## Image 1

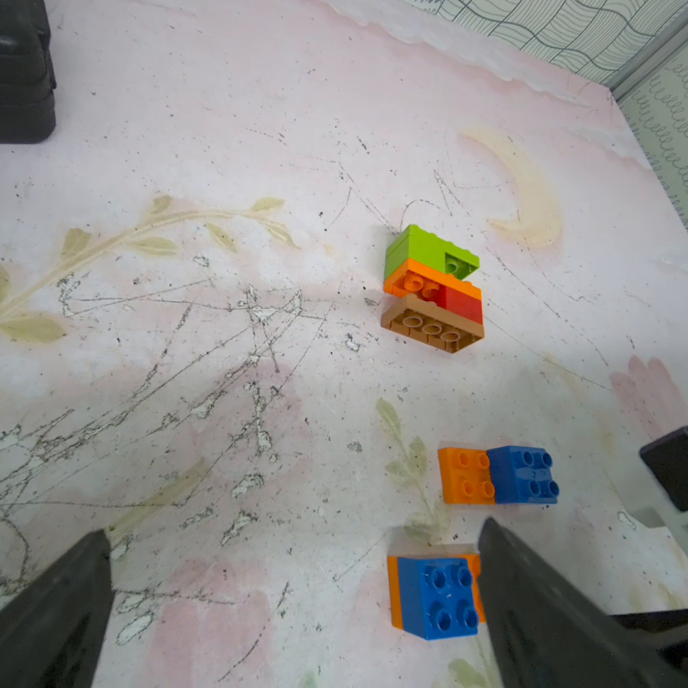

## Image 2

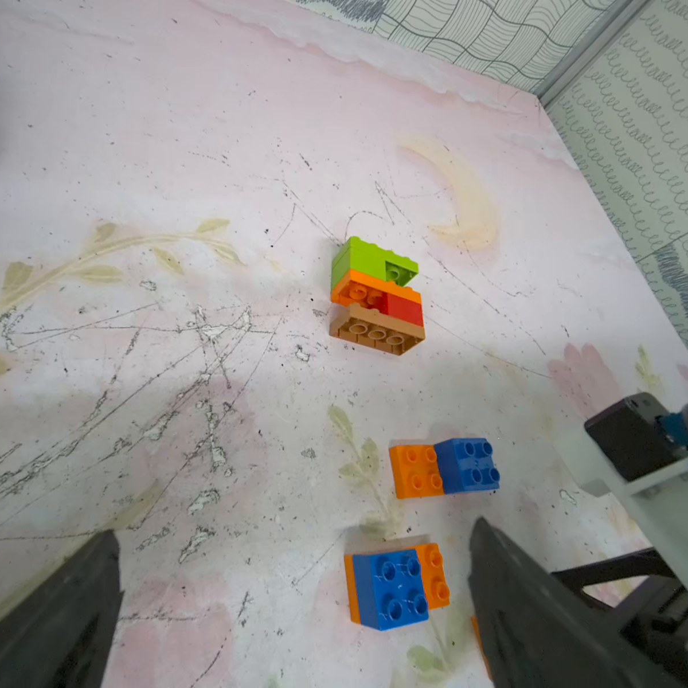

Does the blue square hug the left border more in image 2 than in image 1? yes
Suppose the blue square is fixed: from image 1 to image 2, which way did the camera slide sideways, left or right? right
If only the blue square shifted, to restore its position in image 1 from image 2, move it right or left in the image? right
